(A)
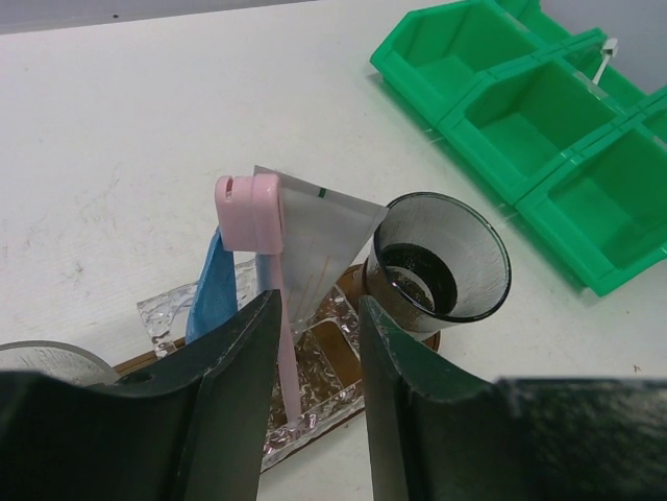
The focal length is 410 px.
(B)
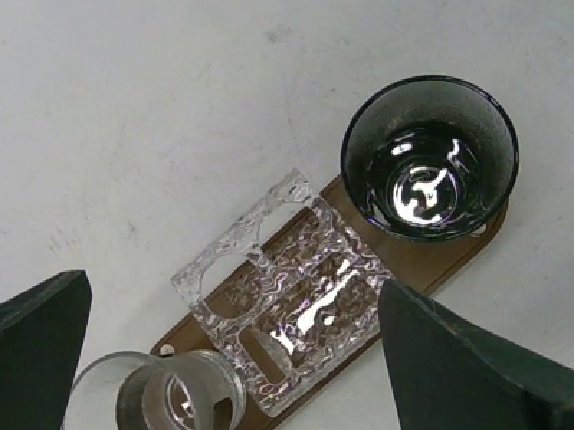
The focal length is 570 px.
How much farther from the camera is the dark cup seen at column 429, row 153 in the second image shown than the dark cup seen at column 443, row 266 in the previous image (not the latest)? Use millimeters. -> 55mm
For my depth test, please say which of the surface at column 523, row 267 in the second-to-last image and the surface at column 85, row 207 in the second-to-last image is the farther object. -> the surface at column 523, row 267 in the second-to-last image
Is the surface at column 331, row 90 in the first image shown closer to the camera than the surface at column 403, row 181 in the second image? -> no
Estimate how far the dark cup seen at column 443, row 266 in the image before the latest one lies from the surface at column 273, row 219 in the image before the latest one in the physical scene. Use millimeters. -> about 169mm
